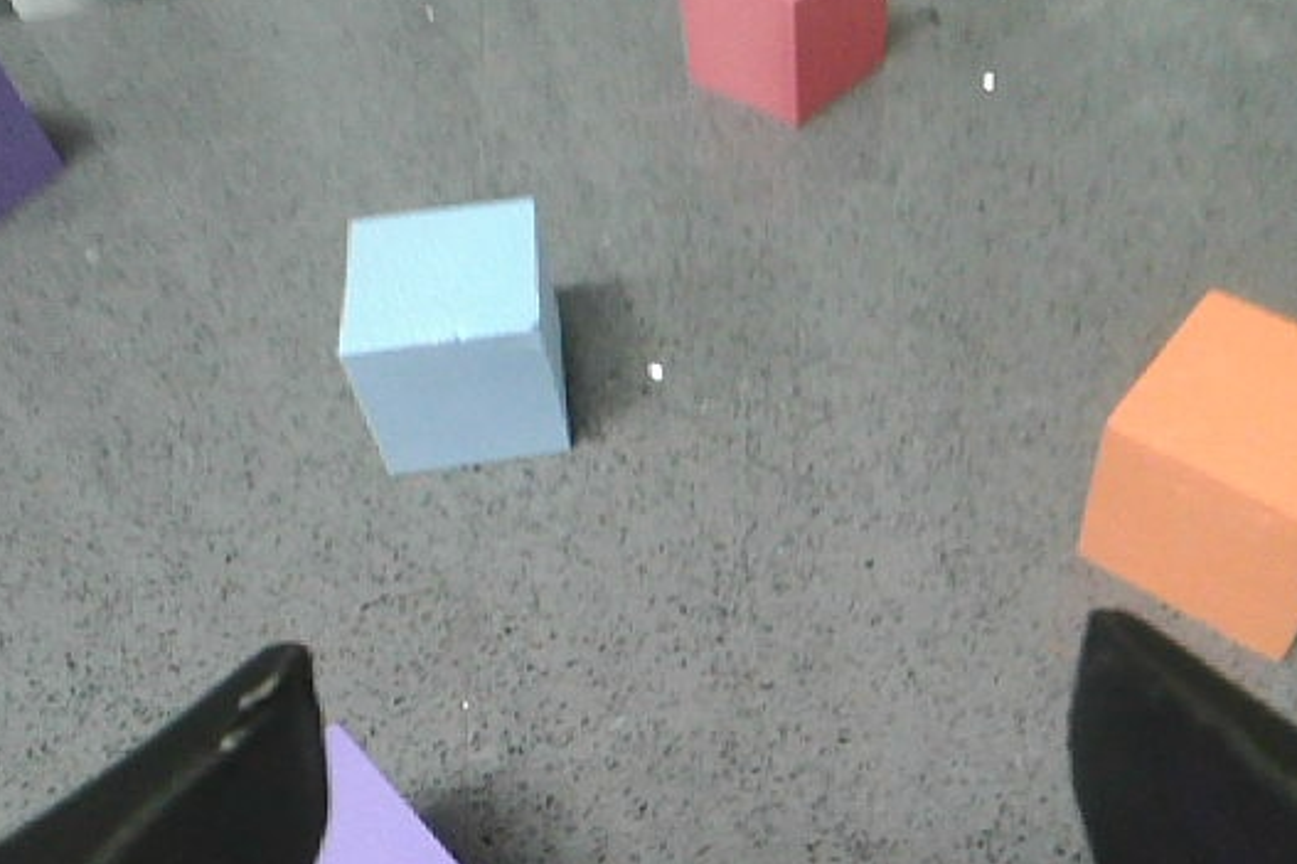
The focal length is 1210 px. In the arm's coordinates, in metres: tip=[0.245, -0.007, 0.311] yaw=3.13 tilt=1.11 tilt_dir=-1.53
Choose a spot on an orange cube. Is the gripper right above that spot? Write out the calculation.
Orange cube: pixel (1249, 451)
Where the gripper would land: below the picture
Error right in the picture: about 0.118 m
Error up in the picture: about 0.134 m
Picture right, in the arm's axes = (cos(yaw), sin(yaw)) = (cos(3.13), sin(3.13)) = (-1.000, 0.012)
Picture up, in the arm's axes = (-sin(yaw), cos(yaw)) = (-0.012, -1.000)
Move = error right * picture right + error up * picture up = 0.118 * (-1.000, 0.012) + 0.134 * (-0.012, -1.000) = (-0.120, -0.133) m
New position = tip + move = (0.245, -0.007) + (-0.120, -0.133) = (0.125, -0.140) m
Distance to move = sqrt((-0.120)^2 + (-0.133)^2) = 0.179 m
Lined up (within 0.02 m)? 0.179 >= 0.02, so no
